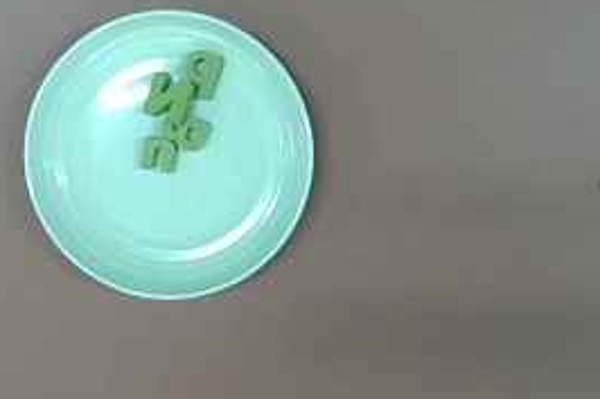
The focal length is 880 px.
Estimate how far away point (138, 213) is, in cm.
63.0
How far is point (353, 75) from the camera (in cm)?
61.7
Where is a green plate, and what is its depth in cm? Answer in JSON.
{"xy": [183, 233], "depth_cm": 63.1}
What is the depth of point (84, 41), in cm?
59.7
